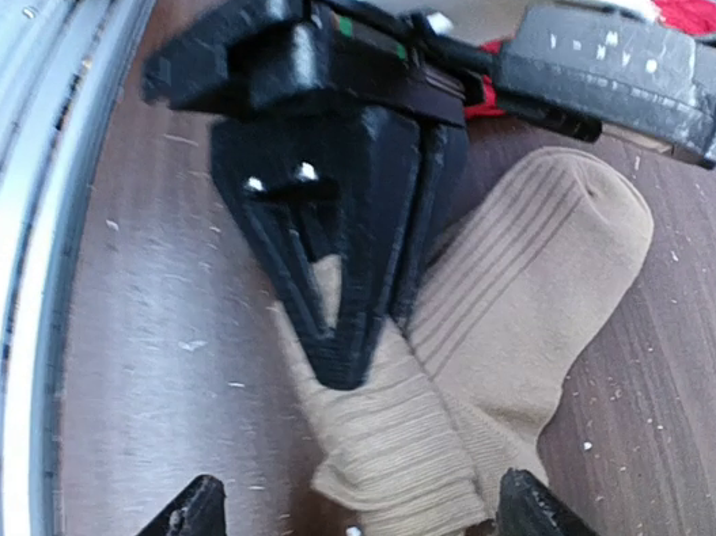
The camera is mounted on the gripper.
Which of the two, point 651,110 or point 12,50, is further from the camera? point 12,50
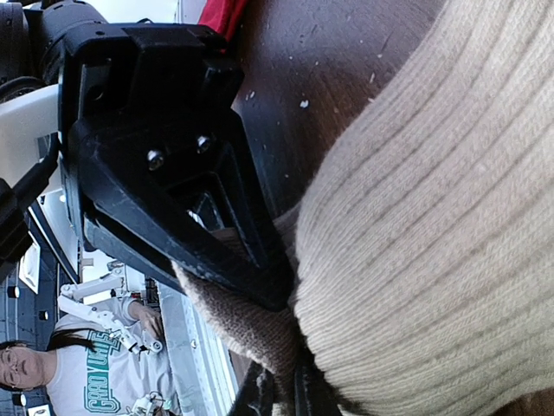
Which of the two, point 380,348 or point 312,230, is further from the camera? point 312,230
